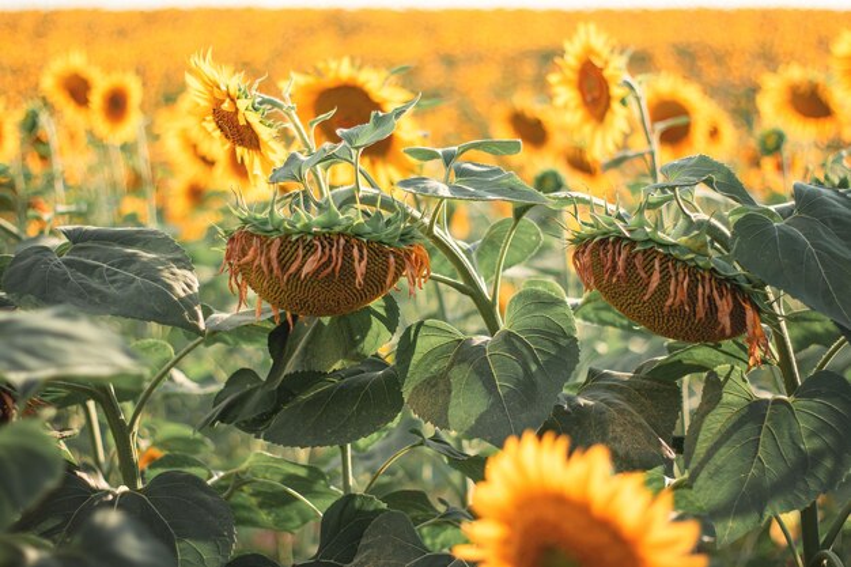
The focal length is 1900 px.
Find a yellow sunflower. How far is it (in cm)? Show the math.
Position in the image: (592, 90)
Endpoints: (581, 25), (602, 157)
Apparent span = √((602 − 581)² + (157 − 25)²) = 134 px
Real span ≈ 19.4 cm
Depth = focal length × real span / apparent span = 1900 × 19.4 / 134 = 275.1 cm
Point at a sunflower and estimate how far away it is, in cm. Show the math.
Position in the image: (234, 117)
Endpoints: (192, 57), (271, 173)
Apparent span = √((271 − 192)² + (173 − 57)²) = 140 px
Real span ≈ 13.8 cm
Depth = focal length × real span / apparent span = 1900 × 13.8 / 140 = 187.3 cm
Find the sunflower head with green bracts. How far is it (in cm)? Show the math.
Position in the image: (669, 282)
Endpoints: (574, 233), (767, 340)
Apparent span = √((767 − 574)² + (340 − 233)²) = 221 px
Real span ≈ 19.6 cm
Depth = focal length × real span / apparent span = 1900 × 19.6 / 221 = 168.5 cm
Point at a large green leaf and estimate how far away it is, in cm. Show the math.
Position in the image: (491, 369)
Endpoints: (405, 397), (575, 340)
Apparent span = √((575 − 405)² + (397 − 340)²) = 179 px
Real span ≈ 16.3 cm
Depth = focal length × real span / apparent span = 1900 × 16.3 / 179 = 173.0 cm
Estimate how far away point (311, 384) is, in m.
1.85
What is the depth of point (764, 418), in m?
1.75
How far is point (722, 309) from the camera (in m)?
1.66
